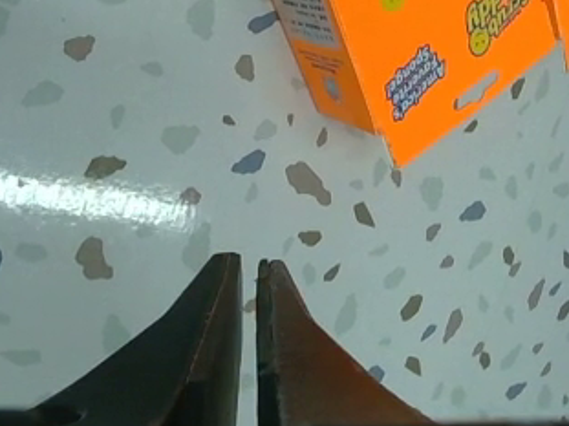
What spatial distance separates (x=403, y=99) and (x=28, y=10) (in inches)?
5.45

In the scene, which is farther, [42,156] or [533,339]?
[533,339]

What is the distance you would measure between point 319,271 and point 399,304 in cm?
6.2

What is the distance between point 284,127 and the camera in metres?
0.30

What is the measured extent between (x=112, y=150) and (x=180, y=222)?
0.04 m

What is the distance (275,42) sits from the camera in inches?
11.05

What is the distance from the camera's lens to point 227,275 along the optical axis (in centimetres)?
13.0

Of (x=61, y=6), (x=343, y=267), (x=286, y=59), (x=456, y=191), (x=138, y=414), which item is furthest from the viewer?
(x=456, y=191)

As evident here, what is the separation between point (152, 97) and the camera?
26.0 centimetres

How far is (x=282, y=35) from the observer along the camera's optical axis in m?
0.28

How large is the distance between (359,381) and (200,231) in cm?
21.1

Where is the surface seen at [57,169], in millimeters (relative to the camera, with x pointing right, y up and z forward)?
(-79, 16, 249)

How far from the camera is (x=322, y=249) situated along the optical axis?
33.2 centimetres

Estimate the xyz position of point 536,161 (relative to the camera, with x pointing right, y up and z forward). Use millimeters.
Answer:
(143, 29, 401)

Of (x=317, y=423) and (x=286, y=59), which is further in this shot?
(x=286, y=59)

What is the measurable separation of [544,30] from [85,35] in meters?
0.19

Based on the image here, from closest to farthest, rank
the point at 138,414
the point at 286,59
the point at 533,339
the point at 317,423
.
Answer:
1. the point at 317,423
2. the point at 138,414
3. the point at 286,59
4. the point at 533,339

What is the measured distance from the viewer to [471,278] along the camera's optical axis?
40.1 centimetres

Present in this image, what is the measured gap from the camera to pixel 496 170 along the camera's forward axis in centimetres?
38.3

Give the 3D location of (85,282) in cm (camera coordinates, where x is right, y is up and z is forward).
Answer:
(-7.5, -2.6, 27.0)

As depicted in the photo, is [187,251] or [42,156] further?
[187,251]

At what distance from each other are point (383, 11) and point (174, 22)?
0.08m

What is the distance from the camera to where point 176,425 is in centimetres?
6.9
